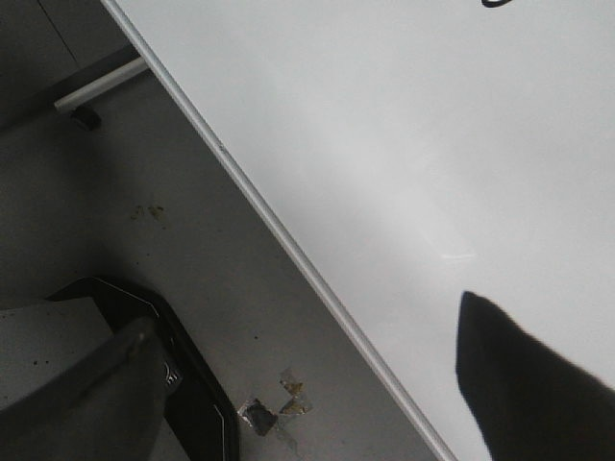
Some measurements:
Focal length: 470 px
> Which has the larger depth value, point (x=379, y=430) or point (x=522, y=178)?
point (x=379, y=430)
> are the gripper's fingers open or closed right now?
open, spread wide apart
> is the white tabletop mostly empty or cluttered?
it's mostly empty, with just a bit of something black at the top edge of the view.
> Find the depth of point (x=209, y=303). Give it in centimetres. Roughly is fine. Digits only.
108
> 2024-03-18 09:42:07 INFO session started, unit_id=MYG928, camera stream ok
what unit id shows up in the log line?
MYG928
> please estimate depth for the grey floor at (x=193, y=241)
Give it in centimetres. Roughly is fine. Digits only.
113
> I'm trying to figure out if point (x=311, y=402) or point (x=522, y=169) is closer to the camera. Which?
point (x=522, y=169)
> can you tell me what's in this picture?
a white tabletop runs diagonally across the view above a grey floor with some scraps on it, with a black-edged grey object at the lower left and blurry dark gripper fingers at the bottom.
